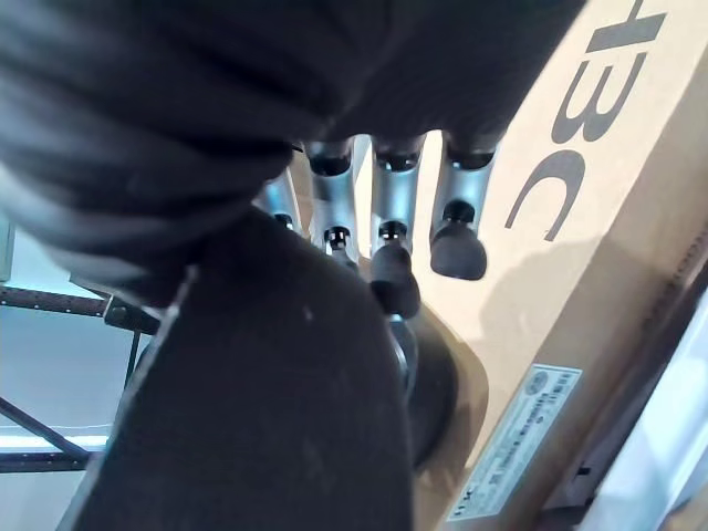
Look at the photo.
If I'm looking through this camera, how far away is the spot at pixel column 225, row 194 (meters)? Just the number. 0.062
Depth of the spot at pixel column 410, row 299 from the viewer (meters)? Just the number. 0.108
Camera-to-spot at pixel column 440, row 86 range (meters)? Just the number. 0.073
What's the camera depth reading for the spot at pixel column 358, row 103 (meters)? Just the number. 0.071
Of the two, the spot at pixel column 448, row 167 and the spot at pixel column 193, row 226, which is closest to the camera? spot at pixel column 193, row 226
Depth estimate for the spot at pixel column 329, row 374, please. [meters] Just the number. 0.063
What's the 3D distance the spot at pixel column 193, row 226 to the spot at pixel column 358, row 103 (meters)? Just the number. 0.041
